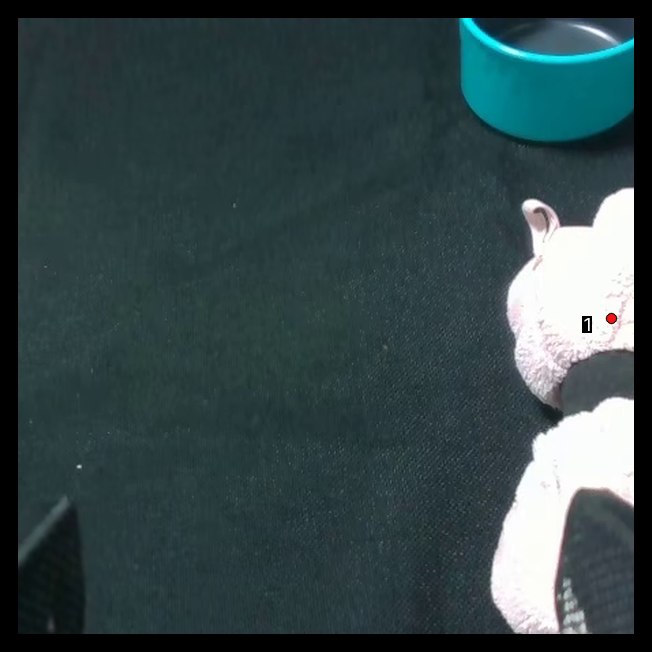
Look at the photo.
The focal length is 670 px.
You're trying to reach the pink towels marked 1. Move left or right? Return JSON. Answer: {"estimate": "right"}
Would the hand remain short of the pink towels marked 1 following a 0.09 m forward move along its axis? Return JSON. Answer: {"estimate": true}
